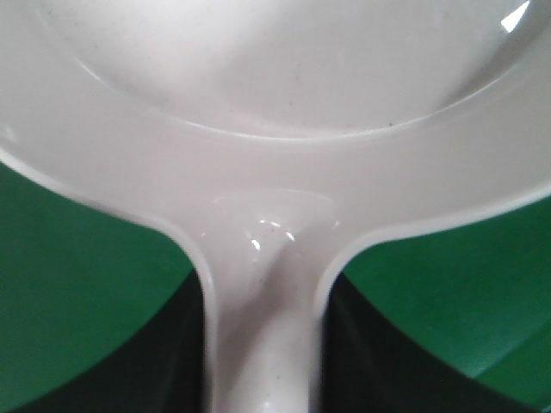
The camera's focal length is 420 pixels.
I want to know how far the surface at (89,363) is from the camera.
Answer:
Roughly 10.5 inches.
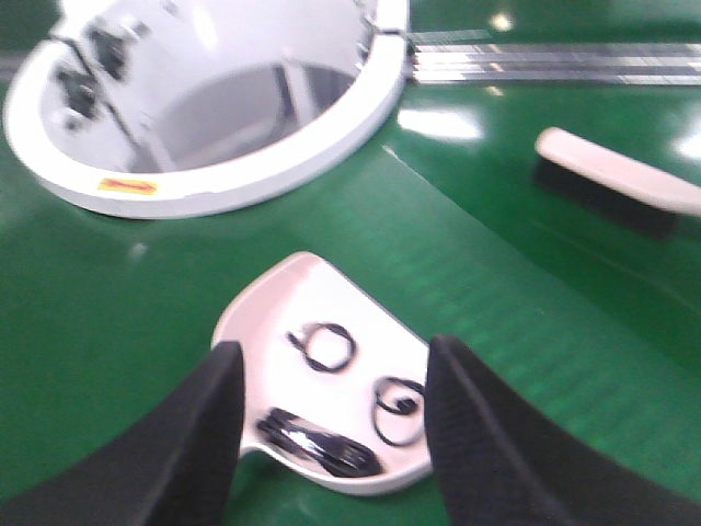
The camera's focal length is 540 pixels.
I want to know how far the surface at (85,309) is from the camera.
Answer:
Roughly 22.4 inches.
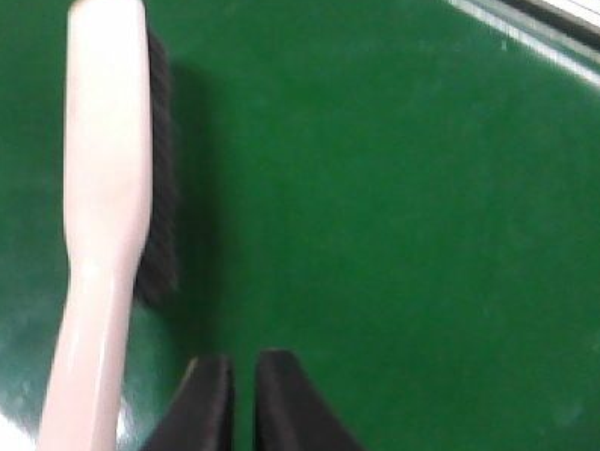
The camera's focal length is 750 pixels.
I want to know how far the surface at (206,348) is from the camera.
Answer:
Roughly 12.5 inches.
